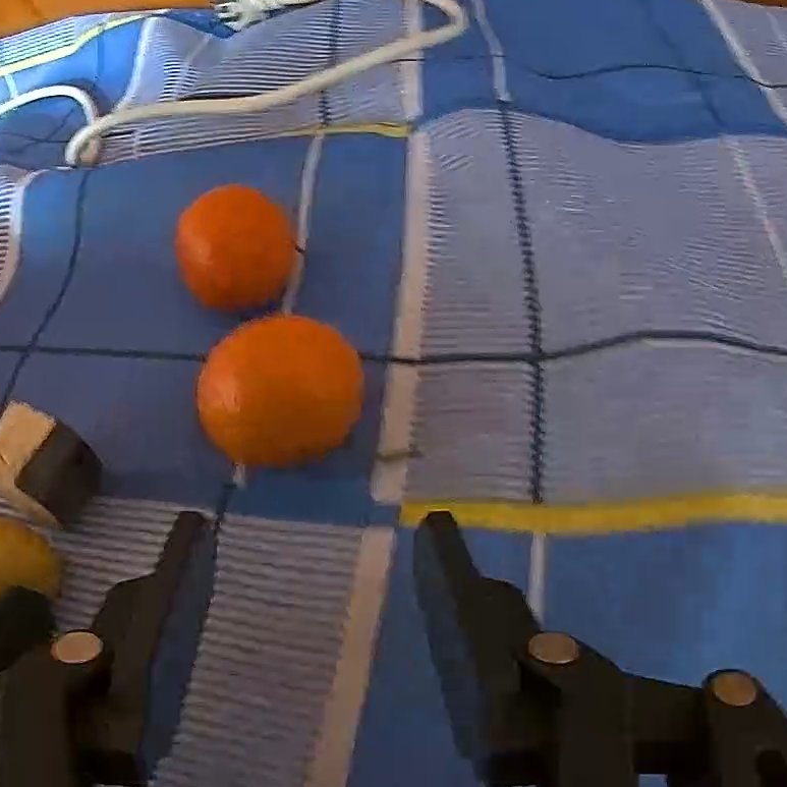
Along the image's horizontal, which way should someone push the yellowish round fruit at pixel 1,552 to move it toward the orange fruit at pixel 278,387, left or right? Format: JSON
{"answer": "right"}
After a 180-degree roll of the camera about its lens axis, is the orange fruit at pixel 278,387 pictured to the left or right of the yellowish round fruit at pixel 1,552? Format: JSON
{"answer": "left"}
Using screen coordinates where y increases downward, is the dy needed to move a cursor from the orange fruit at pixel 278,387 to the yellowish round fruit at pixel 1,552 positive or negative? Format: JSON
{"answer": "positive"}
